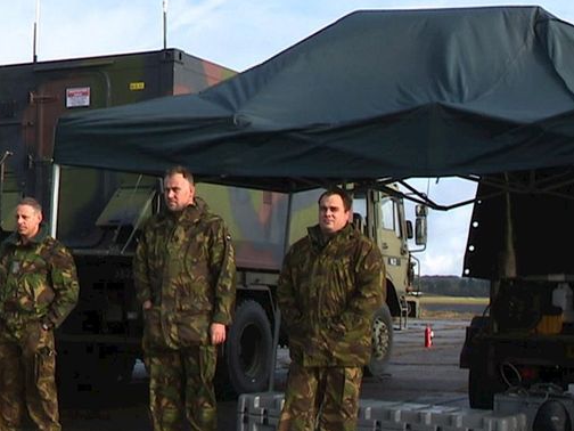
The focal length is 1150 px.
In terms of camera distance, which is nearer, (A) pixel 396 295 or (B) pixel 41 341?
(B) pixel 41 341

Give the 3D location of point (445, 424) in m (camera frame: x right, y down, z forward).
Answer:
(1.05, 1.38, 7.57)

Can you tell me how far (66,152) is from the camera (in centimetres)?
780

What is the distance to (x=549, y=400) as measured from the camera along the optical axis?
26.0ft

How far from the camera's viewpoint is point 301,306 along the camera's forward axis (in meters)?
6.75

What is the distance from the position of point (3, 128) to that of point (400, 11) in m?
4.63

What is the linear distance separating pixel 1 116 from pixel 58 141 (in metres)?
3.79

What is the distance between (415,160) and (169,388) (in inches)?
79.9

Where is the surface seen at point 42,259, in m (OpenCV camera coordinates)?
(-1.52, 0.27, 7.11)

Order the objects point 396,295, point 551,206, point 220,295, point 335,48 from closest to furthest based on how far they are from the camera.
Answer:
point 220,295
point 335,48
point 551,206
point 396,295

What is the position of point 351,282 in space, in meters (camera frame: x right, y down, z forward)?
(0.37, 0.38, 6.60)

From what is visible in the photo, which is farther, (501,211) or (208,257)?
(501,211)

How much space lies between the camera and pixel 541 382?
8892mm

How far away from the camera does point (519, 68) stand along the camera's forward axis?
24.6 feet

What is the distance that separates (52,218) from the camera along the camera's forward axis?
794cm

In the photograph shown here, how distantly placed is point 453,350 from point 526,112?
15146 mm

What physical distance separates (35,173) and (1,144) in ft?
1.74

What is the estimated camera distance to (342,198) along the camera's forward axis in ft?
21.8

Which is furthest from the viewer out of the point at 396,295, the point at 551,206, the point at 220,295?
the point at 396,295

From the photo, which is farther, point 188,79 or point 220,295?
point 188,79

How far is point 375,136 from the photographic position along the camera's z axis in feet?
22.6

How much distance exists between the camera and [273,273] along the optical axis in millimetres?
12113

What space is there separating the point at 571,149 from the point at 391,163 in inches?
40.8
